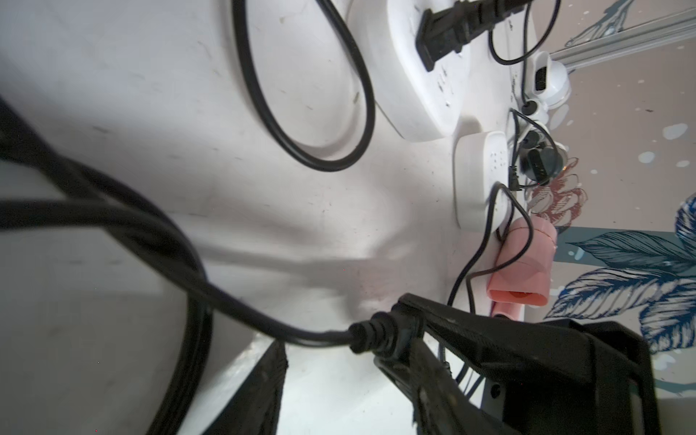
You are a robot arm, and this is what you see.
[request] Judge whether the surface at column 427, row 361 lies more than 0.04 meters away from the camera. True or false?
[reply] True
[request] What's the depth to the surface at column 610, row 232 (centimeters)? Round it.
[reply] 56 centimeters
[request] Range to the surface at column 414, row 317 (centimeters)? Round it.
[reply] 12 centimeters
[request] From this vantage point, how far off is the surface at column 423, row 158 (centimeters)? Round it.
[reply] 20 centimeters
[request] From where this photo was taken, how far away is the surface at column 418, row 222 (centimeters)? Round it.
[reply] 20 centimeters
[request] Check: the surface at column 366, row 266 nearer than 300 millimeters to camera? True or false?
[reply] True
